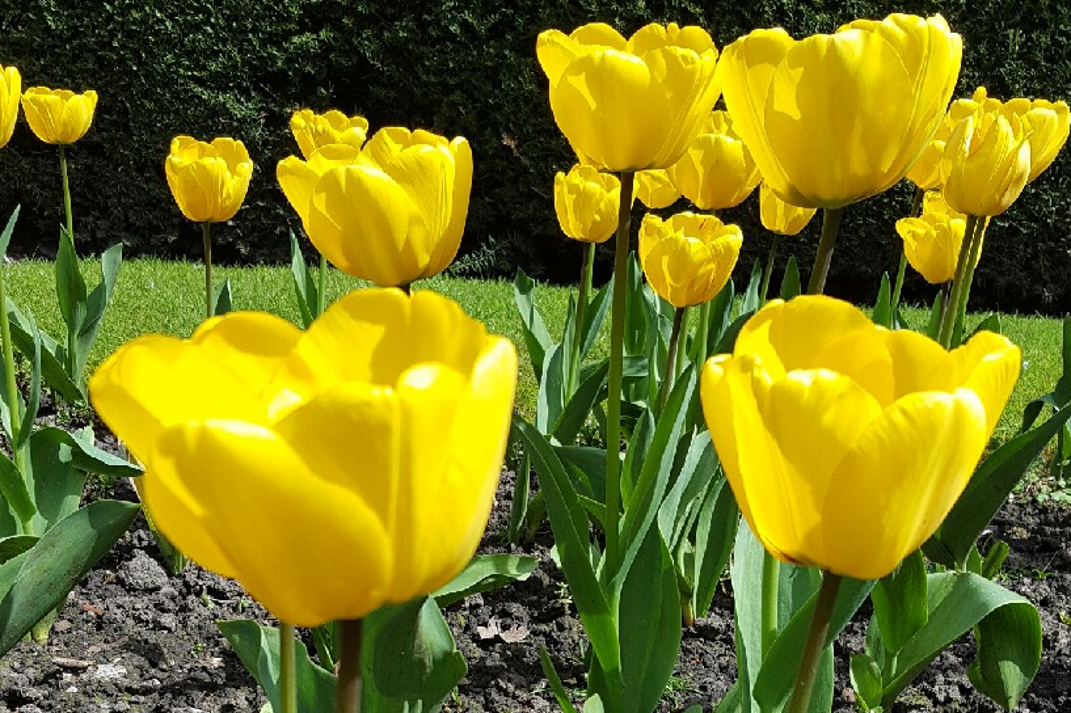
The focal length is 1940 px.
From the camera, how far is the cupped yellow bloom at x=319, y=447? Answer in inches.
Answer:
17.3 in
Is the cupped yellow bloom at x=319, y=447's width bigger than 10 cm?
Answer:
no
